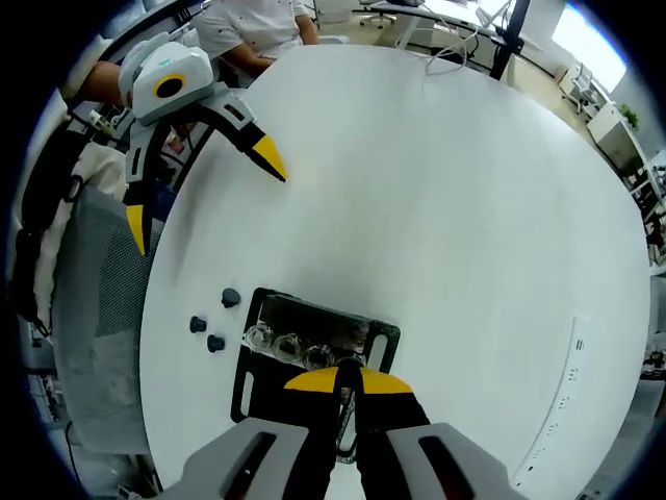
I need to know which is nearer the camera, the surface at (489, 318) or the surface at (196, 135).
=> the surface at (489, 318)
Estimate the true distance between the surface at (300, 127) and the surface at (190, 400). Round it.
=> 37 centimeters
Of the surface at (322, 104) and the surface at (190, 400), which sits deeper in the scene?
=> the surface at (322, 104)
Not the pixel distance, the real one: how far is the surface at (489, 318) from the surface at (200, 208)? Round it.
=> 35 centimeters
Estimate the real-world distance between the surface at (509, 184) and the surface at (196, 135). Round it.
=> 166 centimeters
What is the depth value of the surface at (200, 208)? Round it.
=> 23 centimeters
